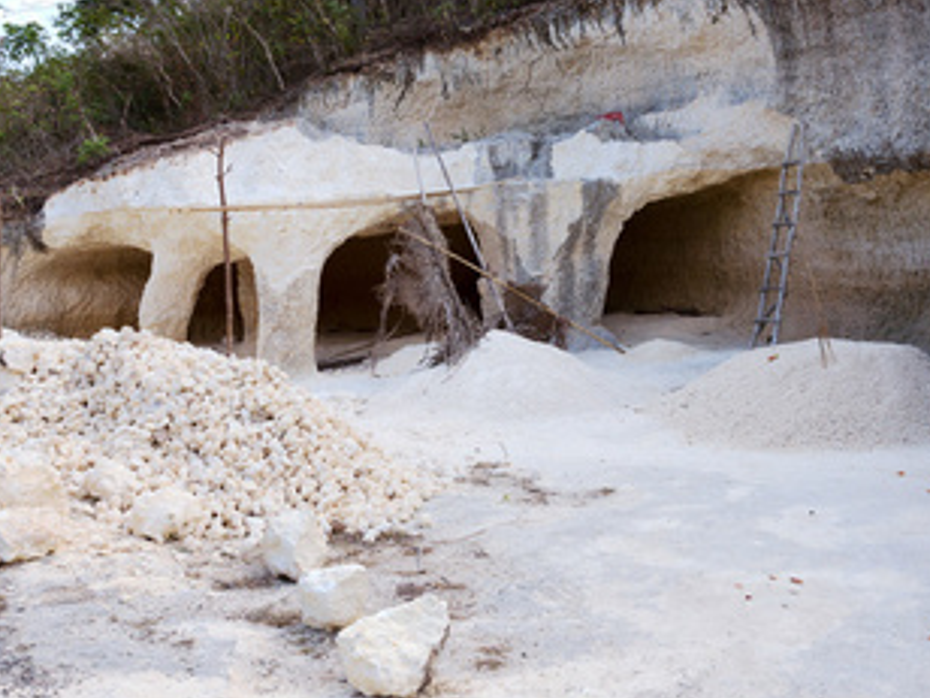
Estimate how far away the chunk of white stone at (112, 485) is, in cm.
435.5
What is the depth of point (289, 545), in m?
3.656
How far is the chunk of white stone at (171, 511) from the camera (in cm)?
410.9
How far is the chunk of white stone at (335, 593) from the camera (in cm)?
301.2
